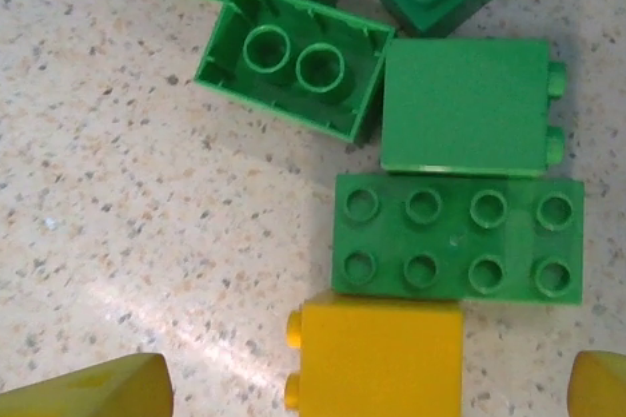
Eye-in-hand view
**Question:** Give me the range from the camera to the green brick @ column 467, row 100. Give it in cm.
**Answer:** 12.3 cm.

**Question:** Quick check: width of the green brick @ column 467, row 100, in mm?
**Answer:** 38 mm.

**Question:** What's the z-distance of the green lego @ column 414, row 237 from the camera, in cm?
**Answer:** 13.4 cm.

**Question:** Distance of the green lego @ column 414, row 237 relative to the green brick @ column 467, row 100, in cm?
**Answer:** 3.7 cm.

